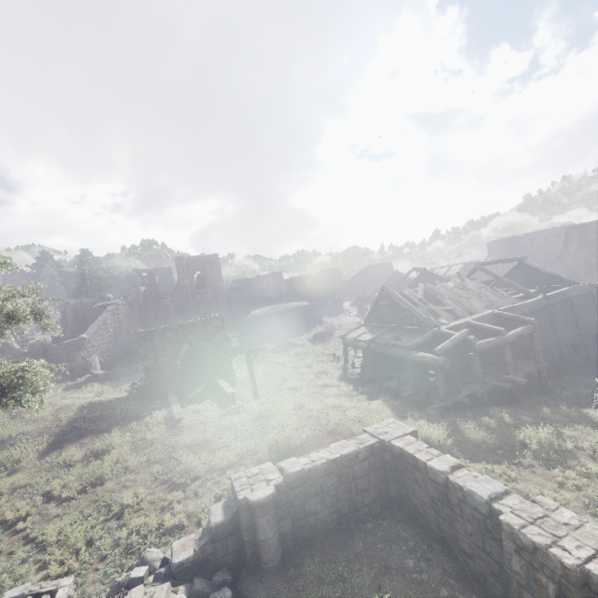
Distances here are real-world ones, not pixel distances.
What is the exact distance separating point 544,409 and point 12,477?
2431 centimetres

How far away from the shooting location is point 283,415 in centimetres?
1549

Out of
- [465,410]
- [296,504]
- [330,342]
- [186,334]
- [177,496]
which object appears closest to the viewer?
[296,504]

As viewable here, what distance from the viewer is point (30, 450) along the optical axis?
1464 cm

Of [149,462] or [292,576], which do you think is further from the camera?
[149,462]

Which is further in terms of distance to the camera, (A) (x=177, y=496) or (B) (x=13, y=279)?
(B) (x=13, y=279)

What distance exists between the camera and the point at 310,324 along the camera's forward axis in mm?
40094

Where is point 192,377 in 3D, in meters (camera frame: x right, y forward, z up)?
(-9.33, 26.31, -6.95)

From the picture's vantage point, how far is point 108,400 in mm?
21094

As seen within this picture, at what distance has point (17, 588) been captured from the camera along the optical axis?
7113mm

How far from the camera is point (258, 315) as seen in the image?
3759 centimetres

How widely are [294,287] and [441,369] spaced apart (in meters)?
34.9

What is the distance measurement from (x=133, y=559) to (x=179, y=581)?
202 cm

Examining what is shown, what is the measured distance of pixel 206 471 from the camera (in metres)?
12.3

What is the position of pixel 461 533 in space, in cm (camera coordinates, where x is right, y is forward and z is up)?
(400, 738, -580)

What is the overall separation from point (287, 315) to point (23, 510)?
1215 inches

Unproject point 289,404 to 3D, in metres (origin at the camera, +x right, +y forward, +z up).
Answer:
(-0.56, 16.98, -5.97)

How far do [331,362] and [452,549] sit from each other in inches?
792

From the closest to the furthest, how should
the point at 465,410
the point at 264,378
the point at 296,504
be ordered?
the point at 296,504 < the point at 465,410 < the point at 264,378

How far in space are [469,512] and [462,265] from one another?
5148 cm

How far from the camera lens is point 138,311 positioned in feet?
125

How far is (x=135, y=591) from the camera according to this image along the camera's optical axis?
23.1ft

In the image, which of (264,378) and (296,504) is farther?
(264,378)
